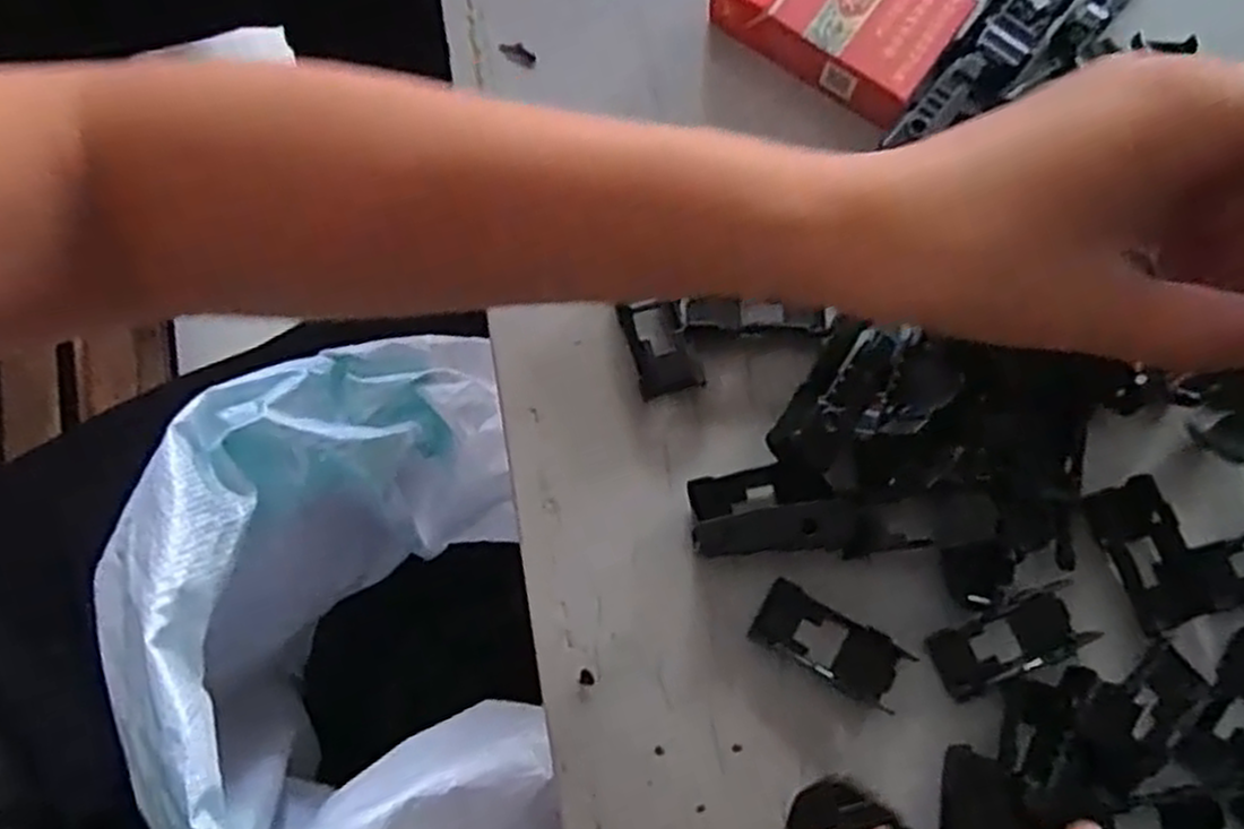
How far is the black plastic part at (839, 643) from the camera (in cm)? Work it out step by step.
Edge pixels: (759, 605), (895, 682)
True span ≈ 5.4 cm
Span in the image = √((895 - 759)² + (682 - 605)²) = 156 px
Focal length ≈ 880 px
Distance from the camera = focal length · true span / span in the image = 880 · 5.4 / 156 = 30.5 cm
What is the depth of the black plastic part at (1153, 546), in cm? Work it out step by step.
Edge pixels: (1107, 488), (1181, 625)
True span ≈ 5.5 cm
Span in the image = √((1181 - 1107)² + (625 - 488)²) = 156 px
Distance from the camera = focal length · true span / span in the image = 880 · 5.5 / 156 = 31.0 cm
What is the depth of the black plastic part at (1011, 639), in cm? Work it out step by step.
Edge pixels: (936, 673), (1071, 617)
True span ≈ 5.1 cm
Span in the image = √((1071 - 936)² + (673 - 617)²) = 146 px
Distance from the camera = focal length · true span / span in the image = 880 · 5.1 / 146 = 30.7 cm
